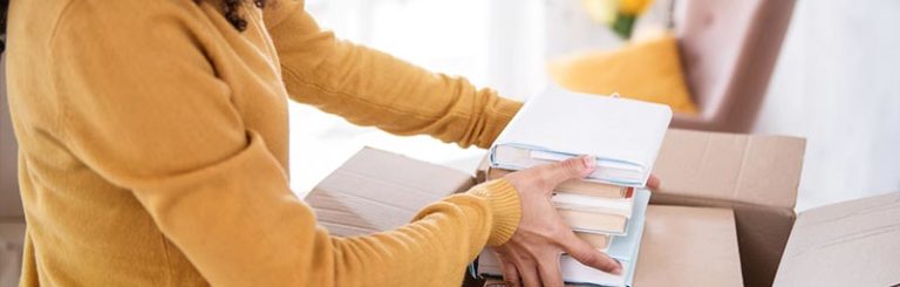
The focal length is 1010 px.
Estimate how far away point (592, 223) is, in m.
0.966
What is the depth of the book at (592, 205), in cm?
96.1
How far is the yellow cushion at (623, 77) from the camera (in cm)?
225.4
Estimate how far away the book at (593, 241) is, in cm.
98.4
